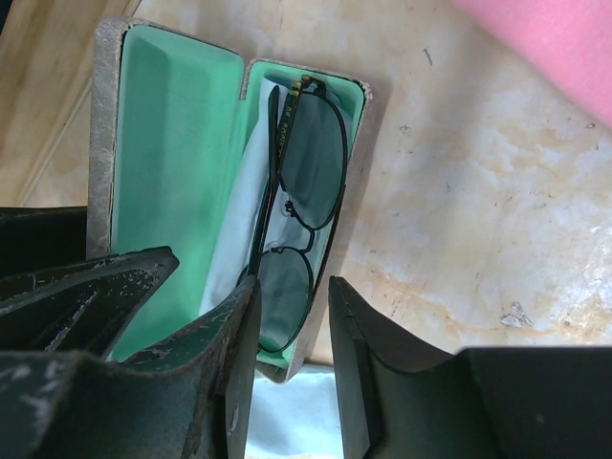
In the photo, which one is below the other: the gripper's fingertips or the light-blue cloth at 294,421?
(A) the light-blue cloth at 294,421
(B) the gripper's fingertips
A
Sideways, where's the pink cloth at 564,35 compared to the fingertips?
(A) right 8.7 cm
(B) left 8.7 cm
A
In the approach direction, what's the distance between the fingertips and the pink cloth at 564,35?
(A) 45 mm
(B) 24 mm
A
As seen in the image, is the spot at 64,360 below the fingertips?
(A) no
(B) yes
B
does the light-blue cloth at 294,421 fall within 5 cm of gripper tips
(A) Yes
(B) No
B
